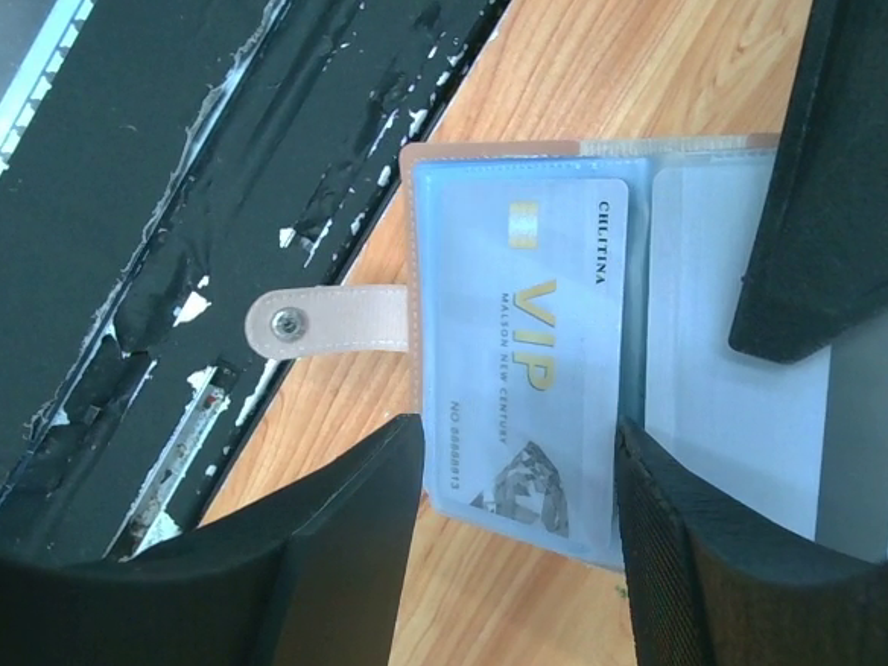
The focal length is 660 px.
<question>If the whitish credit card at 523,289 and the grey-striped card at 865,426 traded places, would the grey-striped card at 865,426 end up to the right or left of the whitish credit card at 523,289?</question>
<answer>left</answer>
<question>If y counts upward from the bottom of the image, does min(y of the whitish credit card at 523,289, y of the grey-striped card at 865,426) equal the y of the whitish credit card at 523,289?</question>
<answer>no</answer>
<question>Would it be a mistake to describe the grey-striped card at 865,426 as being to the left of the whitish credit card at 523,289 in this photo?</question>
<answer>yes</answer>
